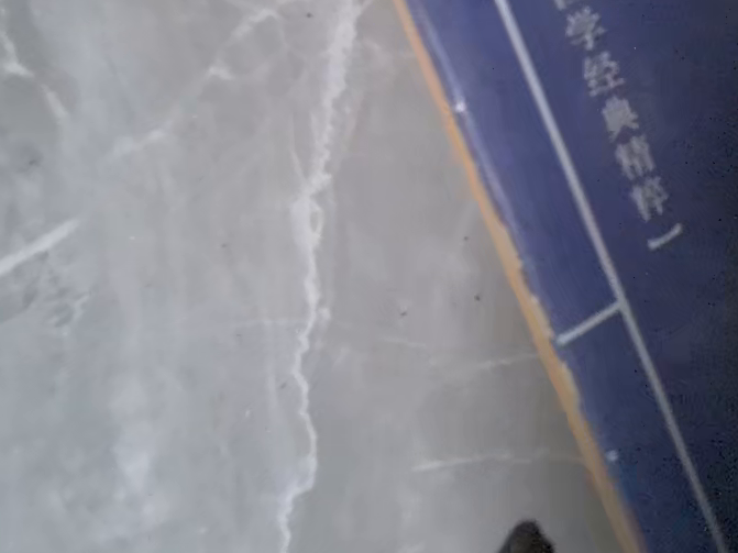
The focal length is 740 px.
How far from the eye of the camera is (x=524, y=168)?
0.084 m

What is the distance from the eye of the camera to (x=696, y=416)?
0.091 meters

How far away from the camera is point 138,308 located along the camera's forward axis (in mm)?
147

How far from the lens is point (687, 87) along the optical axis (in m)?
0.084

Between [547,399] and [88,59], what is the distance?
100mm

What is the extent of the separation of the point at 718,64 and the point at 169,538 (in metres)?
0.116

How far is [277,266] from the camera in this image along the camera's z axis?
0.491ft

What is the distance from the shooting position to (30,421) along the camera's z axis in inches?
5.79

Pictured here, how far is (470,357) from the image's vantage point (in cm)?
15.7

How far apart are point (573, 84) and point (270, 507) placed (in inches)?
3.85

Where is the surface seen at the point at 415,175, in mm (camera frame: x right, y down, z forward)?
(9, -18, 151)

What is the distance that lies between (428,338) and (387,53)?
52 millimetres

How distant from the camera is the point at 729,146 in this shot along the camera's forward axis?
0.086 metres

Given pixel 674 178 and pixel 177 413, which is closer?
pixel 674 178

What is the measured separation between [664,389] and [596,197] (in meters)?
0.025

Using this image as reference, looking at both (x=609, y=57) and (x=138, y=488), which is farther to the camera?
(x=138, y=488)

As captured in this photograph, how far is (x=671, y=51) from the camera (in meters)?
0.083

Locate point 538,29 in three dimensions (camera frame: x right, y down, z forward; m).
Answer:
(0.018, -0.026, 0.082)

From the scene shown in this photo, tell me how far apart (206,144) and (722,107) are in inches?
3.60

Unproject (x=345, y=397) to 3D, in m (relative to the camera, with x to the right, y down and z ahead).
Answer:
(-0.002, 0.020, 0.154)

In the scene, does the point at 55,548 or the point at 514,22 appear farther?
the point at 55,548
